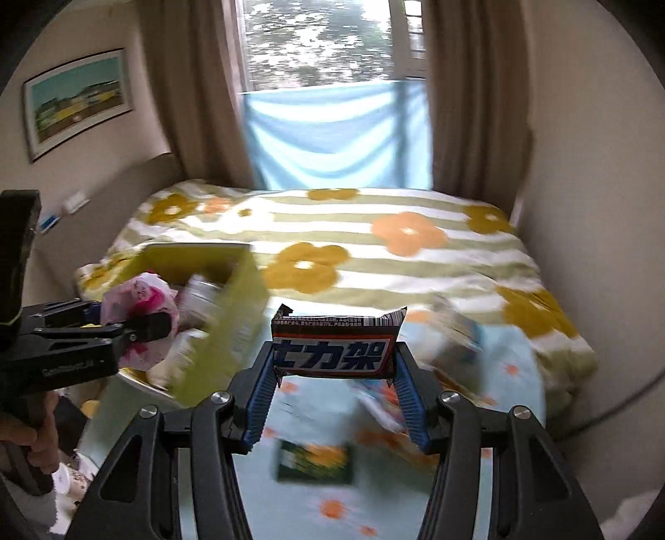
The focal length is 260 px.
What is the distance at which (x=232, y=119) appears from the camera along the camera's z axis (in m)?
1.151

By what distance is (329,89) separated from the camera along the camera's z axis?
109.9cm

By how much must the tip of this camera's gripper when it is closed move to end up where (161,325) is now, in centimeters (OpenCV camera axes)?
(-12.2, -0.7, 2.0)

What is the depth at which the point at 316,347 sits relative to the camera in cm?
11.2

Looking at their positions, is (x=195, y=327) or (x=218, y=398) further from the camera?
(x=195, y=327)

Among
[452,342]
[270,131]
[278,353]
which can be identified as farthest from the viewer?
[270,131]

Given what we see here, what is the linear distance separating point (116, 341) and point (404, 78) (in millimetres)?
1518

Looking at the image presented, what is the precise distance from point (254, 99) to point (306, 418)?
5.251 feet

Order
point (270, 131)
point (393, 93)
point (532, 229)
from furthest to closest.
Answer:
point (270, 131)
point (393, 93)
point (532, 229)

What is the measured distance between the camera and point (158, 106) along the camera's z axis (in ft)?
3.329

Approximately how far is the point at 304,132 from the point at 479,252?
3.768ft

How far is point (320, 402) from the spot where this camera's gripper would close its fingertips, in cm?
22.2

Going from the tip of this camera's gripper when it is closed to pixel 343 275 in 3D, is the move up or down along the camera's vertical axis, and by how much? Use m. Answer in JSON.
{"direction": "up", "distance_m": 0.062}

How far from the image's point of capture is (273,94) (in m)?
1.144

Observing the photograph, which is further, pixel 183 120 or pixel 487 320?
pixel 183 120

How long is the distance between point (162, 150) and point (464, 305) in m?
1.833

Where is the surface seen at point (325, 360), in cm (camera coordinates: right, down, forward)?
(-0.3, 3.5, 11.3)

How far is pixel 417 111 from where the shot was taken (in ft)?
3.573

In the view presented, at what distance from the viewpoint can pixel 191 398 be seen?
232mm

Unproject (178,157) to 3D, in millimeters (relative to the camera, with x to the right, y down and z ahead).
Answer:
(-993, -813, 1279)

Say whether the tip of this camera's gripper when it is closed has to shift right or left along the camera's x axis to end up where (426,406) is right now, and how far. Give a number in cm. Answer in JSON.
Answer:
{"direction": "right", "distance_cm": 2.8}

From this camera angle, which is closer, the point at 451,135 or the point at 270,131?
the point at 451,135

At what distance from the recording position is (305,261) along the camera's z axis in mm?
844

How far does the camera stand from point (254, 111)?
1.226 meters

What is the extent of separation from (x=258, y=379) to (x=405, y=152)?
148.1cm

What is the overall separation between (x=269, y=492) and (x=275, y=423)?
0.321 feet

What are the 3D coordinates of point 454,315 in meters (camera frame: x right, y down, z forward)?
(0.152, 0.040, 0.291)
